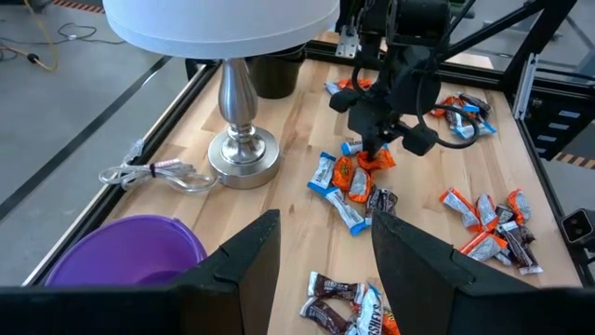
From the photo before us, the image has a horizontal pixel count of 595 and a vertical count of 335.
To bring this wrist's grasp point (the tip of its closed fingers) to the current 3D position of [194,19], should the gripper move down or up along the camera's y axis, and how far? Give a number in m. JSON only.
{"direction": "up", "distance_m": 0.144}

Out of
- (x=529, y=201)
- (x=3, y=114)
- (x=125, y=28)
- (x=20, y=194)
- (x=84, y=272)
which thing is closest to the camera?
(x=125, y=28)

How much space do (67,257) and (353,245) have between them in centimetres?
35.9

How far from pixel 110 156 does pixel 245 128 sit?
60.58 inches

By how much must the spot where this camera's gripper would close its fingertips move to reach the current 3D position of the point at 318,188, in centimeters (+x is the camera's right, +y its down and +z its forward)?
(2.1, 1.1, 40.2)

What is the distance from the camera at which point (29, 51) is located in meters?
2.33

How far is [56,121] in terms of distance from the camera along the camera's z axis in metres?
1.85

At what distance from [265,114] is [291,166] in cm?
15.5

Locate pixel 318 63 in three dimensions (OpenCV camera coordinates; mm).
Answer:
(48, -283, 799)

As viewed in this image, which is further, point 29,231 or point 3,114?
point 3,114

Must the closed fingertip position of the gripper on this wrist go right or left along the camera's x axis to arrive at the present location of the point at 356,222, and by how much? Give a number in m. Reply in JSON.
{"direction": "right", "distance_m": 0.079}

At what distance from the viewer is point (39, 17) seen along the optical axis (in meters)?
2.68

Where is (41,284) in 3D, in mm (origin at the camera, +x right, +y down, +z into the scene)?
(-330, 145, 380)

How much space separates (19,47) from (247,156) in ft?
9.73

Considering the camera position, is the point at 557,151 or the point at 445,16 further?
the point at 557,151

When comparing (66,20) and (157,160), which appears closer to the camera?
(157,160)

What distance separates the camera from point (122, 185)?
467 mm

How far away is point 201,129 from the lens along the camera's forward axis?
1.994ft

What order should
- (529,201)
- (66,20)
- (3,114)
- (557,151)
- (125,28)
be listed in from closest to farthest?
(125,28)
(529,201)
(557,151)
(3,114)
(66,20)

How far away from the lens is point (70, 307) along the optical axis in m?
0.04

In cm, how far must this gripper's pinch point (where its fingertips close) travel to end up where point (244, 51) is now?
20.8

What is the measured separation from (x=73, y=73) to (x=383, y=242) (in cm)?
278.1

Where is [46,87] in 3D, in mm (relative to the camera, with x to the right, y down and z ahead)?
(-1752, -571, 2060)

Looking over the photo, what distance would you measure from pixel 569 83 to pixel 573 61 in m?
2.36

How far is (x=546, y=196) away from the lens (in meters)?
0.55

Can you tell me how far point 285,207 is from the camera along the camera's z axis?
0.50 meters

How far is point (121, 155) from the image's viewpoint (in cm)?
167.7
